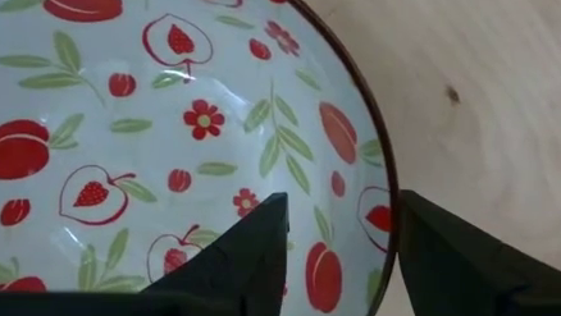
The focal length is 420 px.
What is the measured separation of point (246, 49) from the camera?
4.72 inches

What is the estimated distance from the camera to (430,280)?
82 mm

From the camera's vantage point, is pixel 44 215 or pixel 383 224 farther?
pixel 44 215

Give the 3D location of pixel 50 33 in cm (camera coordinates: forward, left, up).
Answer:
(11.7, 6.5, 3.5)

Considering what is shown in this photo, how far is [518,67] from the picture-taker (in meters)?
0.131

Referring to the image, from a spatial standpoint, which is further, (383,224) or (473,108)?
(473,108)

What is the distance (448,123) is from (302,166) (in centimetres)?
5.4

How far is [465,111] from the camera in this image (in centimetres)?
13.7

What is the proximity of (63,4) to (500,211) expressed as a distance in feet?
0.504

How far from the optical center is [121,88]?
0.133 metres

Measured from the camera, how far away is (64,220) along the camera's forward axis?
139mm

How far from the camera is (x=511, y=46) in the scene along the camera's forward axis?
0.424ft

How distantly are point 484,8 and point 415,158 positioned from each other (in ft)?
0.176

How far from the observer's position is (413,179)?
145 mm

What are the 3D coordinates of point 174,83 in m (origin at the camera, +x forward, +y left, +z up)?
(0.133, 0.034, 0.024)

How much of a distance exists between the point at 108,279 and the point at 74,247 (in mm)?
15

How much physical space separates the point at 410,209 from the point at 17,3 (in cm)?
11.1

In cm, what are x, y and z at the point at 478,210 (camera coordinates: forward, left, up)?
(14.6, -7.1, -1.9)

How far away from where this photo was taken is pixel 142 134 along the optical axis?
0.458 feet

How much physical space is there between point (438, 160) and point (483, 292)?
0.280ft
